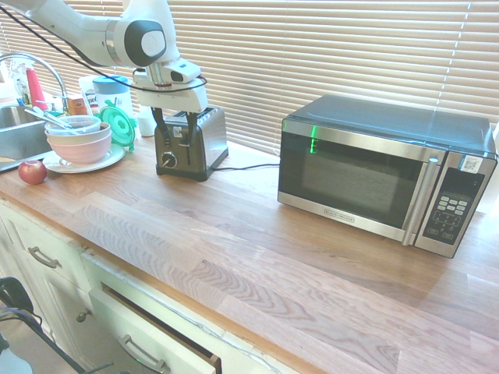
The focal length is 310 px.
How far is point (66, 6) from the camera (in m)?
0.570
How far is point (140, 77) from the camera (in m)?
0.767
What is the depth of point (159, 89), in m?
0.765
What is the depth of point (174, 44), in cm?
69.5
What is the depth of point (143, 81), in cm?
76.8
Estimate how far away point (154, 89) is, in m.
0.773
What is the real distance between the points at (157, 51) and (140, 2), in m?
0.095
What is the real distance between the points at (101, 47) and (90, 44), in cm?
2.7
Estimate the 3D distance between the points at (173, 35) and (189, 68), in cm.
7.4
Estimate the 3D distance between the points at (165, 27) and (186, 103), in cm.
16.7
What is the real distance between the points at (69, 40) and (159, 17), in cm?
18.0
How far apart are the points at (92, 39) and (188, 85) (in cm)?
20.5
